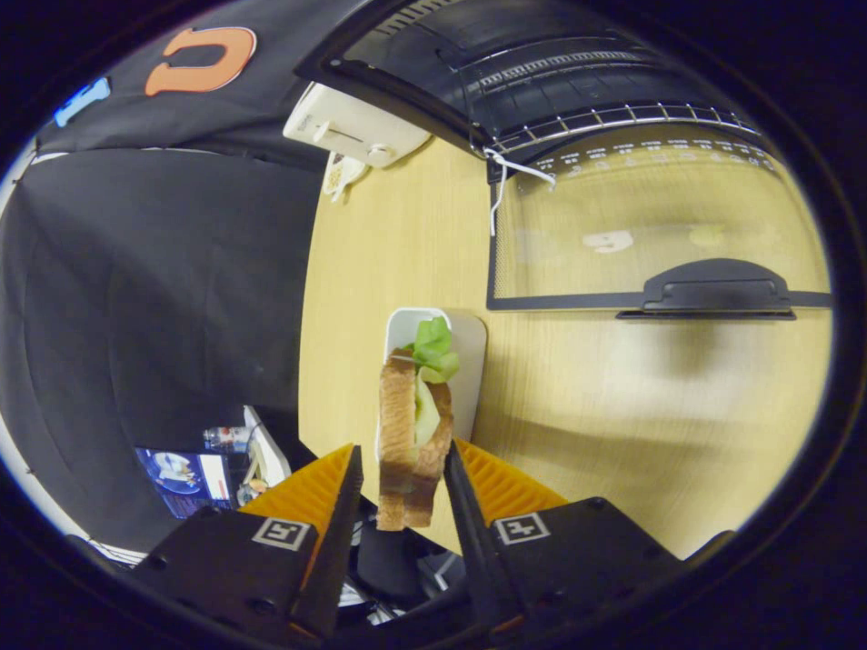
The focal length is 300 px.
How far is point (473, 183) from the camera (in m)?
0.24
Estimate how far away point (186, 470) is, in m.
0.62
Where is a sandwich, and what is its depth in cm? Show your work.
Pixel: (415, 407)
Opposite edges: (379, 421), (453, 426)
Size in the image = √((453 − 379)² + (426 − 421)²) = 74 px
Physical size ≈ 3.2 cm
Depth = focal length × physical size ÷ size in the image = 300 × 3.2 ÷ 74 = 13.0 cm
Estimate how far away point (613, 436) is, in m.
0.14
